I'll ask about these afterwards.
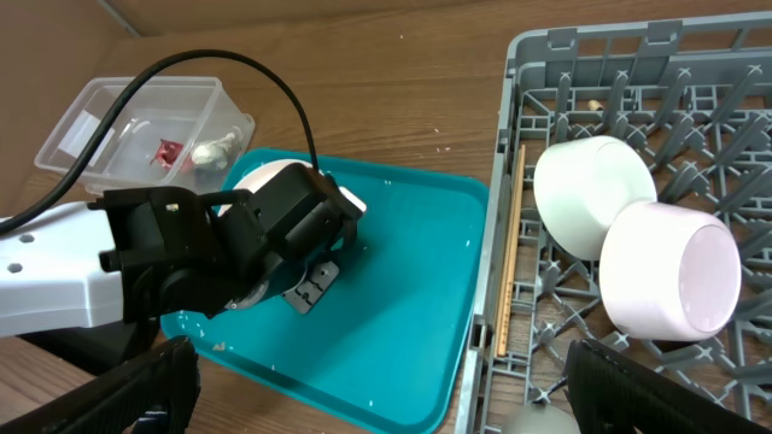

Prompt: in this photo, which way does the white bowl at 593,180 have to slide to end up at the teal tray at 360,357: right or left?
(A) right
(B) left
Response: B

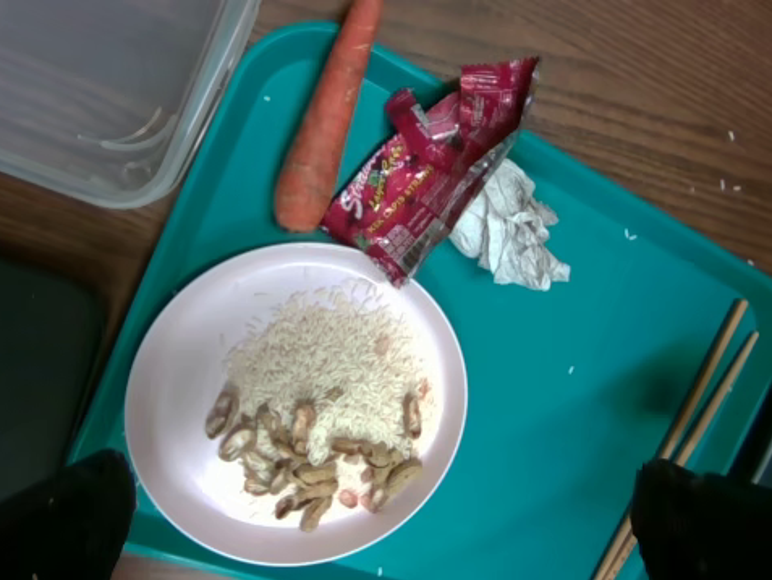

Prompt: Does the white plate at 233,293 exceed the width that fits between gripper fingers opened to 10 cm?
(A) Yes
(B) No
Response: A

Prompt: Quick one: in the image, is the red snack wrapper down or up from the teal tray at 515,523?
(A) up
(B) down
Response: A

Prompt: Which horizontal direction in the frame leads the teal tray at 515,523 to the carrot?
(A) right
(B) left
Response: B

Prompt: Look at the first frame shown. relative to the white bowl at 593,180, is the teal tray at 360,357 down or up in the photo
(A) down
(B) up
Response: A

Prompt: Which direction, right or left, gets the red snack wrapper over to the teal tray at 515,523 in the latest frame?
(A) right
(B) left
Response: A

